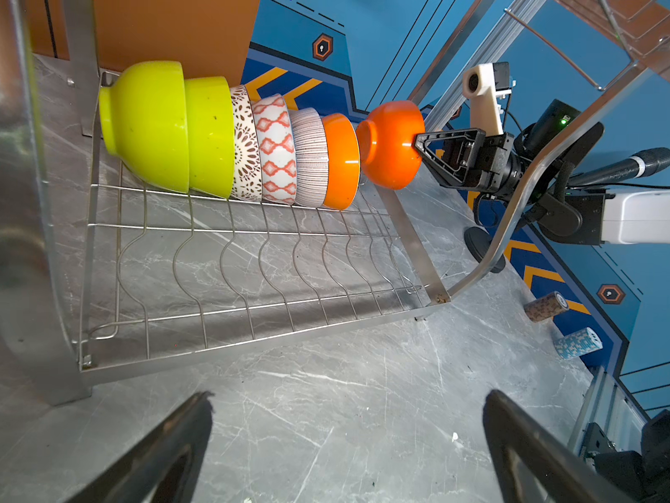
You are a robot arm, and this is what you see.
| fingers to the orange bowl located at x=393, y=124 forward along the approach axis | 31.2cm |
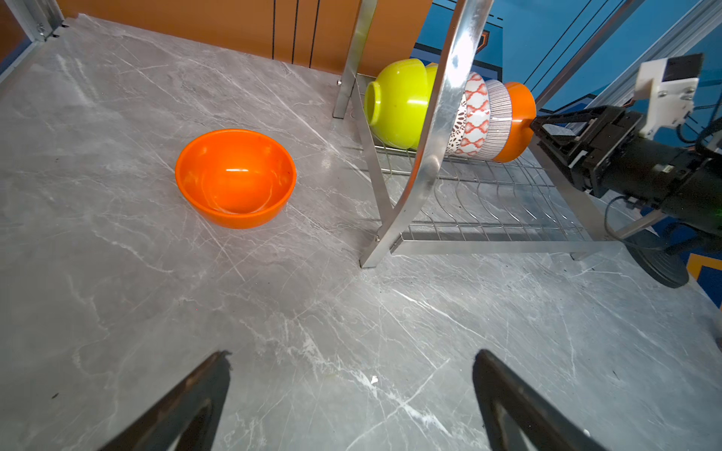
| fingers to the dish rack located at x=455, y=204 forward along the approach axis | 31.5cm |
